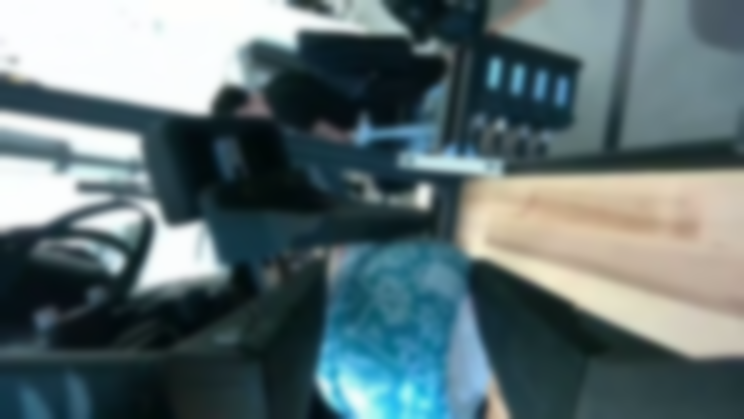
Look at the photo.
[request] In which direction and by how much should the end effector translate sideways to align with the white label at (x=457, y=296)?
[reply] 1.2 cm right
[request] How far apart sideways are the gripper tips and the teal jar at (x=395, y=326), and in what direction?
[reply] 0.5 cm left
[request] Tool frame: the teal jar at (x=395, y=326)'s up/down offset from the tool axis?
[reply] 0.5 cm down
